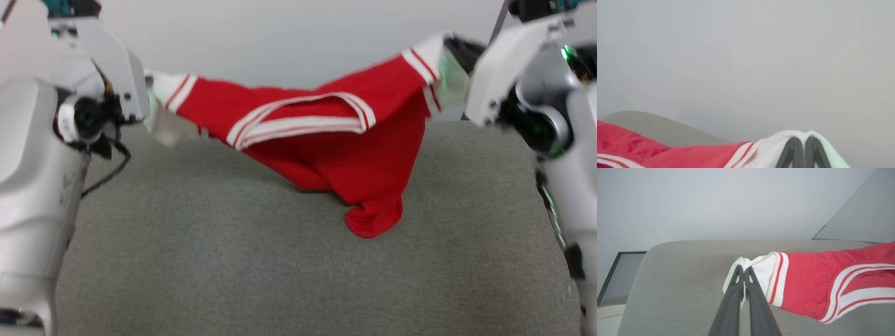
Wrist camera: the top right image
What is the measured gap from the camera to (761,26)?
0.56 m

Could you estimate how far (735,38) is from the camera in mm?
612

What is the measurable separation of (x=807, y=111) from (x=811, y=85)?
0.254ft

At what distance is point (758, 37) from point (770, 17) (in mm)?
59

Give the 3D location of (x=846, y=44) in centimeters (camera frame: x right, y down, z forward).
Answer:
(18.9, -7.6, 48.0)

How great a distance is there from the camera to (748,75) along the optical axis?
0.64 metres

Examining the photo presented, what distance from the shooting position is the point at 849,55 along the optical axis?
48.9 centimetres

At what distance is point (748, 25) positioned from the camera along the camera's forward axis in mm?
577

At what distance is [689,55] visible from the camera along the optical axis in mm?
686

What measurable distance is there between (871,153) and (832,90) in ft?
0.62

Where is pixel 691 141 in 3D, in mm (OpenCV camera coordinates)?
(-105, 114, 551)

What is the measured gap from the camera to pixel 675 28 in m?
0.68

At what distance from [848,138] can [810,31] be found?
0.27 meters

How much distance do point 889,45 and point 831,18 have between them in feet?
0.38

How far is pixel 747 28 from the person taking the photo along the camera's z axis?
1.915 feet

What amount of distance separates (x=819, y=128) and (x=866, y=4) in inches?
12.27

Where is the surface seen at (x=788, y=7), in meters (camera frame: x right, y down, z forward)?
(0.082, -0.145, 0.509)

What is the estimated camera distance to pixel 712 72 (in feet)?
2.21
